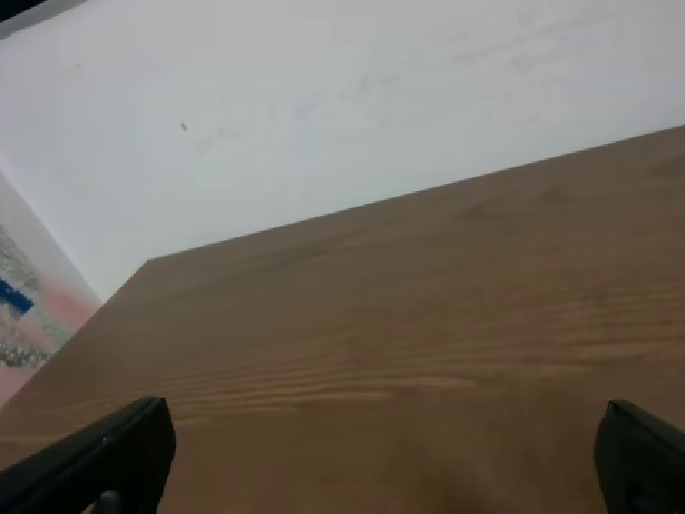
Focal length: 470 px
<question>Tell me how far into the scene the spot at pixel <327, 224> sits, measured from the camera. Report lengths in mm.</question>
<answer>629 mm.</answer>
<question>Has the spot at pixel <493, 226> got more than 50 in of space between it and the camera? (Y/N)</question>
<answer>N.</answer>
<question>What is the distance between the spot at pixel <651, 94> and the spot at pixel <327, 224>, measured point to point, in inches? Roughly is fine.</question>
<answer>17 in.</answer>
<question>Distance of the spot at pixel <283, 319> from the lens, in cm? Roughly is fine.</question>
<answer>47 cm.</answer>
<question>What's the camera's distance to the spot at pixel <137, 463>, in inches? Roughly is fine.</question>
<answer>3 in.</answer>
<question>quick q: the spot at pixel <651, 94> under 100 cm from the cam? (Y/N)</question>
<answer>Y.</answer>
